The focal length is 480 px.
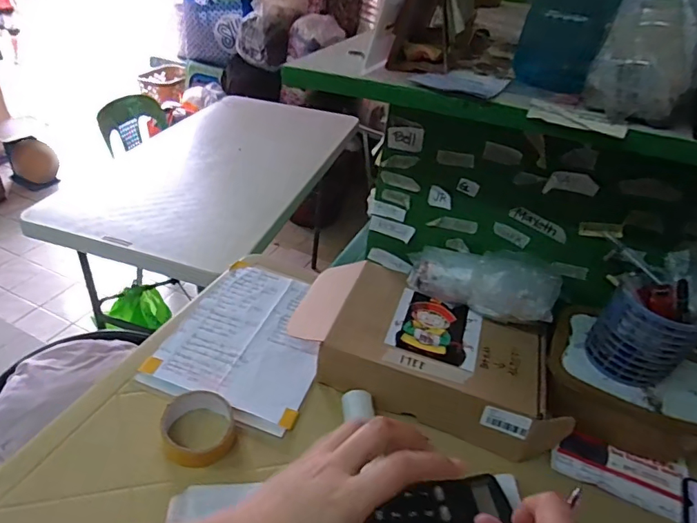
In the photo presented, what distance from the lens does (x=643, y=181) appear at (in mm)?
587

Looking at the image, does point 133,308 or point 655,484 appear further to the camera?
point 133,308

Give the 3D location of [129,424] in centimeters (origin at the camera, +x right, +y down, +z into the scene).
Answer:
(-27.0, 20.1, 54.6)

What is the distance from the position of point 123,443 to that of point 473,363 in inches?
17.20

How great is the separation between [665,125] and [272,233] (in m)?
0.902

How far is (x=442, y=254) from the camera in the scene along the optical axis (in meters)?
0.686

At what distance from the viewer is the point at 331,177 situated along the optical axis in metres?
2.205

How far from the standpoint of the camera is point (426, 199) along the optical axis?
27.42 inches

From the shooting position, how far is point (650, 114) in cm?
45.7

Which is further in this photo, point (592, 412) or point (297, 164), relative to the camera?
point (297, 164)

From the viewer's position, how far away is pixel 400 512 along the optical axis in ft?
1.559

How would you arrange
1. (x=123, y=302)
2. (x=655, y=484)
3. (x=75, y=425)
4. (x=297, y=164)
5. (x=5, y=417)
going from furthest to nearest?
(x=297, y=164) > (x=123, y=302) > (x=5, y=417) > (x=655, y=484) > (x=75, y=425)

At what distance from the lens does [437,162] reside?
2.191 ft

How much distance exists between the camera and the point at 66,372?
930mm

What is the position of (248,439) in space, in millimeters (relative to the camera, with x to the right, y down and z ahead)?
(-121, 211, 542)

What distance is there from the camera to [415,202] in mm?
707

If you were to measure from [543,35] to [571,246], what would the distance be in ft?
0.861

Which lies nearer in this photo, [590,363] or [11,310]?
[590,363]

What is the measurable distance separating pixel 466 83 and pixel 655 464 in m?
0.493

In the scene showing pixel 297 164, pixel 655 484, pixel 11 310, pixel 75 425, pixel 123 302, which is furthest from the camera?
pixel 11 310

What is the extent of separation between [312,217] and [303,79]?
1702mm

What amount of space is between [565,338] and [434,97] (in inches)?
13.29

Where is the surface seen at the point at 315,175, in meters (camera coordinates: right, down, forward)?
(-0.112, -0.261, 1.494)
